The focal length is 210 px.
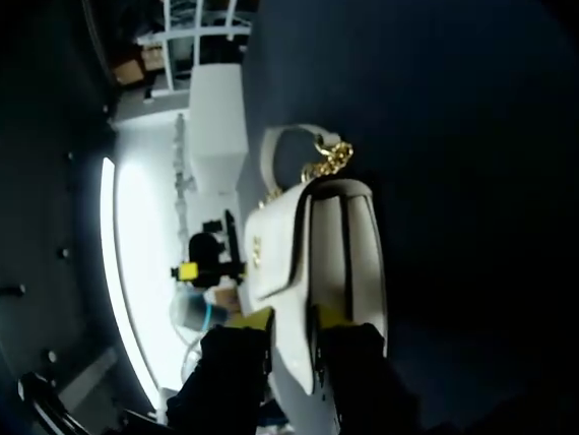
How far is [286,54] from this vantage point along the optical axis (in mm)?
219

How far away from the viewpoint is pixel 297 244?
120 millimetres

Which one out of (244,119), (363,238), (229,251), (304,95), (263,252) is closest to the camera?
(363,238)

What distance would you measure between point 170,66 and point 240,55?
1.526m

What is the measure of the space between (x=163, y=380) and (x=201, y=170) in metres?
3.418

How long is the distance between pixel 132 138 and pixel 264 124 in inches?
140.69

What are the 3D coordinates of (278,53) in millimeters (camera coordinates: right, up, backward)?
(-16, 233, -242)

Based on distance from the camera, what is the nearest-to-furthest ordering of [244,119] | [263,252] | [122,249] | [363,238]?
[363,238]
[263,252]
[244,119]
[122,249]

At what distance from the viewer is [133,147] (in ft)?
8.638

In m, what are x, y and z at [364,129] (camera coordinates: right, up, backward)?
(0.048, 0.057, -0.126)

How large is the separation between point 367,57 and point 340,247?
12.5 cm

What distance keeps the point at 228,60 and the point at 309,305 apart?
2091 mm

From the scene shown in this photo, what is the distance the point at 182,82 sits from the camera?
2.780m

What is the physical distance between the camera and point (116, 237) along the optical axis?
7.785 feet

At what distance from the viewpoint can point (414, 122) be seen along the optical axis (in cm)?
8.8

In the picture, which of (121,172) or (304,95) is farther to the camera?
(121,172)

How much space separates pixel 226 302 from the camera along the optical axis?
2544 mm

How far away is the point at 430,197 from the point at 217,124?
0.513m

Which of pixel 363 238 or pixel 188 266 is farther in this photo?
pixel 188 266

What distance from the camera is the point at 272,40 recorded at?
260mm

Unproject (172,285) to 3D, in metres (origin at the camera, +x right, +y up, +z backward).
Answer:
(-1.581, -0.892, -2.500)

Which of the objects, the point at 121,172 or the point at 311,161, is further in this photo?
the point at 121,172

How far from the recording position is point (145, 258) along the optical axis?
8.089 feet
